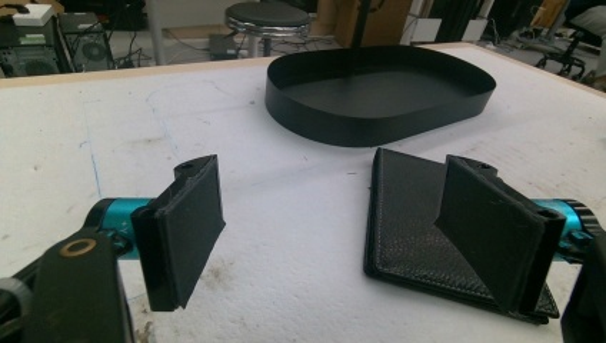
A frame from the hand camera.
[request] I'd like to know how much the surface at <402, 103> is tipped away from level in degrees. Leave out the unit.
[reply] 0
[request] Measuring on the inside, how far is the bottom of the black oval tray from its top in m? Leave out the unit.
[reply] 0.028
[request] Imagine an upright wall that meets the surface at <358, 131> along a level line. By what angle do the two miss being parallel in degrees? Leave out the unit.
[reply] 4
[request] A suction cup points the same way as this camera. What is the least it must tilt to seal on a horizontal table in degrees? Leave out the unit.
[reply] 52
